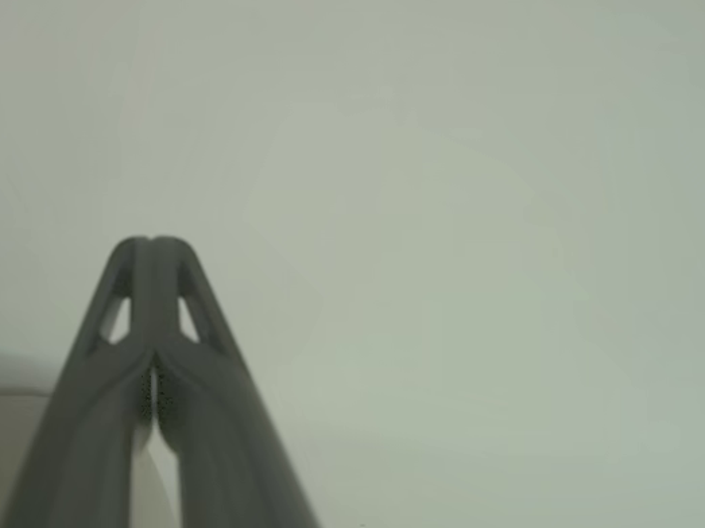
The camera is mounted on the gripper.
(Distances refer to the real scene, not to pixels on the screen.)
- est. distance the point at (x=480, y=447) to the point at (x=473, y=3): 15.1 inches.
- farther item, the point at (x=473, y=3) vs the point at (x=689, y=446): The point at (x=689, y=446).
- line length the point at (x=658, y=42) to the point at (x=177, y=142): 11.7 inches.
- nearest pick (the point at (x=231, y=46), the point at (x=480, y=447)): The point at (x=231, y=46).
